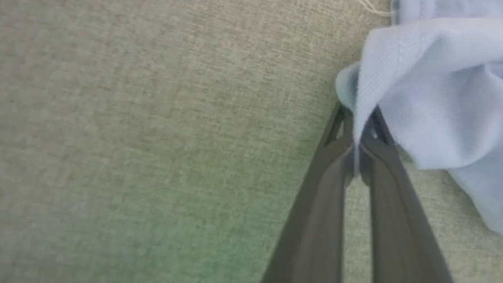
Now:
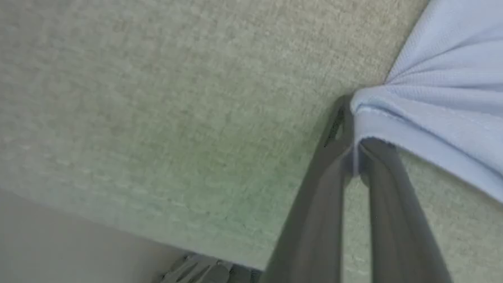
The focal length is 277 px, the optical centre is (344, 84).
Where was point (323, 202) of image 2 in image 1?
on the gripper
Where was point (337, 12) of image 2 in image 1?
[197, 279]
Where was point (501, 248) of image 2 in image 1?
out of view
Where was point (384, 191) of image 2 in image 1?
on the gripper
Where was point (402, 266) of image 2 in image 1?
on the gripper
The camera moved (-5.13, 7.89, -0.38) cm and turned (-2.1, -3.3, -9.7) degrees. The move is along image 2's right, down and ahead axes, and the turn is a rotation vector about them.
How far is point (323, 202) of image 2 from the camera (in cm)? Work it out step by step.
Match in image 1: it moves with the camera, so can't triangulate
Estimated depth ~ 6.7 cm
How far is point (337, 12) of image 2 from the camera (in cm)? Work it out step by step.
Match in image 1: (197, 279)
Lens distortion: too large to triangulate
Estimated depth ~ 9.8 cm
